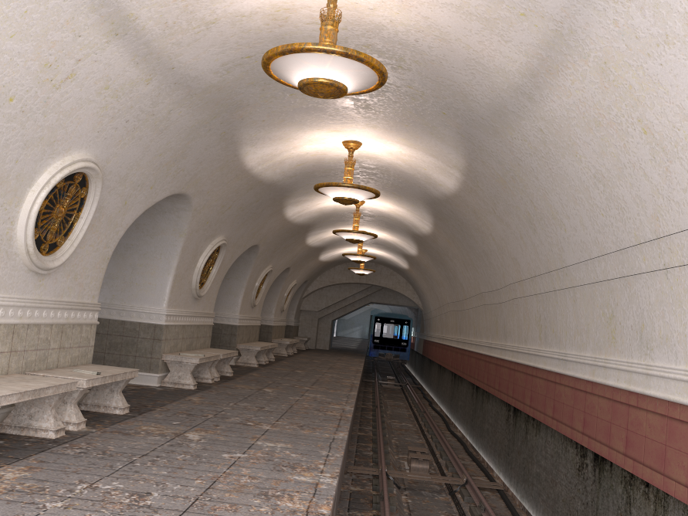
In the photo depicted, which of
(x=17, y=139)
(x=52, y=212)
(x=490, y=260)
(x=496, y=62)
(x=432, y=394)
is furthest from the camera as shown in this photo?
(x=432, y=394)

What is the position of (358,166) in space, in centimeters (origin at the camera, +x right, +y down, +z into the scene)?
(25, -158, 1188)

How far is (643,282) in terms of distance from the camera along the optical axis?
568cm

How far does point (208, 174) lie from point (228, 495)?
5.73 meters

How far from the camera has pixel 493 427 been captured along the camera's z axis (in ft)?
41.0

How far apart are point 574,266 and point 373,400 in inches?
556

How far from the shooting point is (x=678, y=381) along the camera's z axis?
5.03 m

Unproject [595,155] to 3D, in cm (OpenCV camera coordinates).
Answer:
(210, -85, 575)

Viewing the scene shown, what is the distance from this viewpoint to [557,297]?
8342 millimetres

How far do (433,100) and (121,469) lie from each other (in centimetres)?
494

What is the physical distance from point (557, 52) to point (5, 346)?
5315mm

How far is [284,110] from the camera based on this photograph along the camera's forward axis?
8638 millimetres

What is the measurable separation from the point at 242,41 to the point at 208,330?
8328 mm

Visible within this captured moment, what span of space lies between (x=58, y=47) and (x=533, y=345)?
7163mm

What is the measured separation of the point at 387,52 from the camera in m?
6.79

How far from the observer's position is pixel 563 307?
319 inches

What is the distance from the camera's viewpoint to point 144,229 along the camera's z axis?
10.7 metres

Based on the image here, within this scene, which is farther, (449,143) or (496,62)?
(449,143)

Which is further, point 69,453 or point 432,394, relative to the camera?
point 432,394

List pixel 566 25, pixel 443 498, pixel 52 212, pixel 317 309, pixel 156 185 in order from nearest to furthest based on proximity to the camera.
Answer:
1. pixel 566 25
2. pixel 52 212
3. pixel 156 185
4. pixel 443 498
5. pixel 317 309

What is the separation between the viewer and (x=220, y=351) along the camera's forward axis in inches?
516

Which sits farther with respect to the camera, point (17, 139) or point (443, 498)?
point (443, 498)

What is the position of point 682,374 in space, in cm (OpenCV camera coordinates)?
(245, 84, 495)
